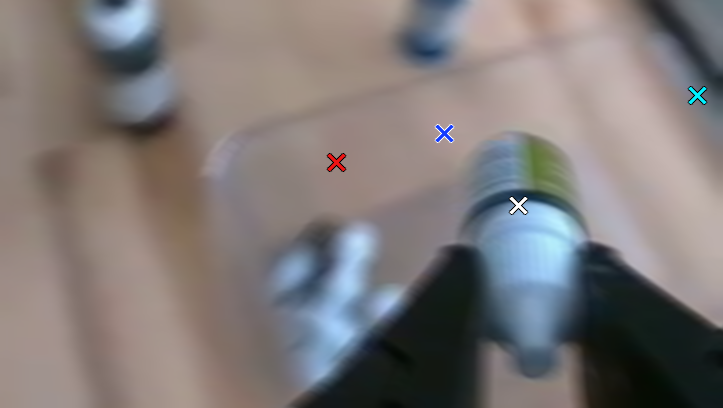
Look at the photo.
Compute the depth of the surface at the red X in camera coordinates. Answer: 42.4 cm
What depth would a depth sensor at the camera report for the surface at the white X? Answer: 10.9 cm
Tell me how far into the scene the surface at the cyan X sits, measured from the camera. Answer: 47.6 cm
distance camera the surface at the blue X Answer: 44.0 cm
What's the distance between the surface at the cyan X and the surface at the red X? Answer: 25.6 cm
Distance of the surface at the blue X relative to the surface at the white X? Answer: 33.5 cm
